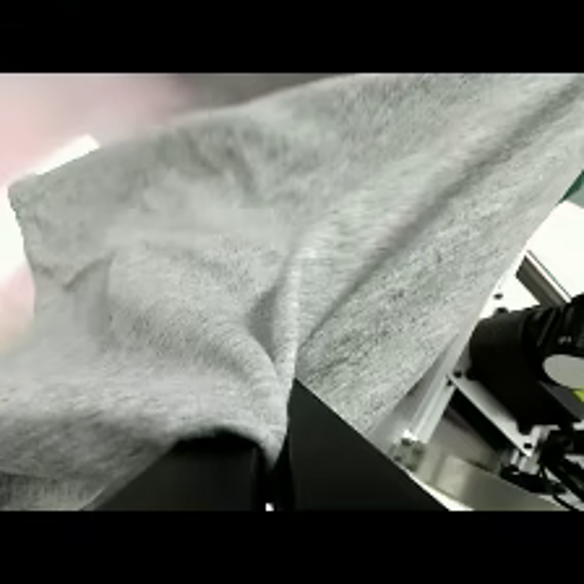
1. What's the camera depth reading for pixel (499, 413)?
About 0.716 meters
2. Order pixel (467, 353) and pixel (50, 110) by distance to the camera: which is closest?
Pixel (50, 110)
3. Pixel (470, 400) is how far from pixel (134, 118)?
About 0.467 meters
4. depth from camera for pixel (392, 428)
About 0.668 meters
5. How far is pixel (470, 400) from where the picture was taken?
About 0.702 meters
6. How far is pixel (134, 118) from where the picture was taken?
About 0.596 meters
